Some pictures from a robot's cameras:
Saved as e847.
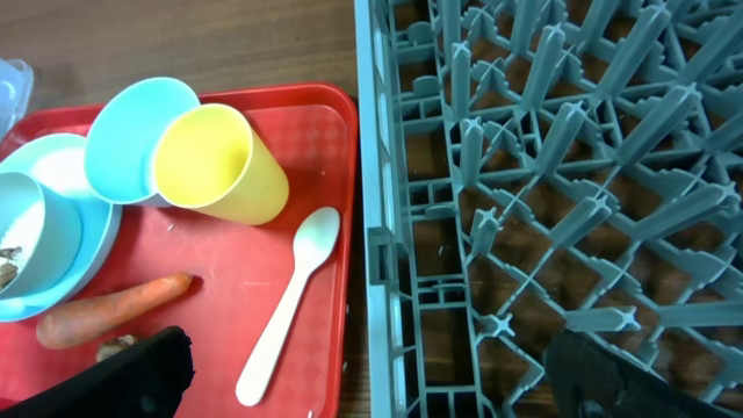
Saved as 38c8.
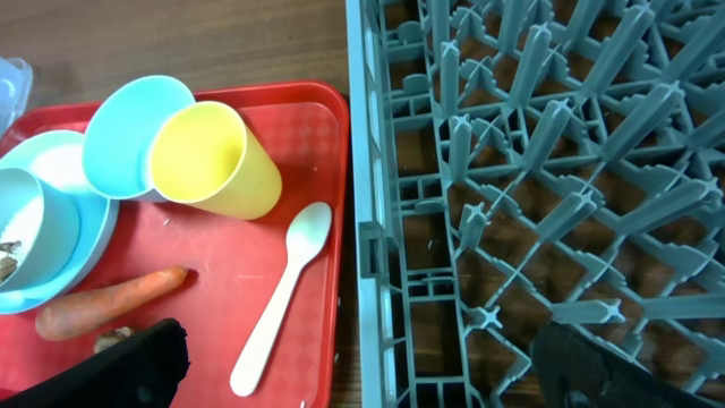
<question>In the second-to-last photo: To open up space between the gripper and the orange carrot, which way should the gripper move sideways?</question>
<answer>right</answer>
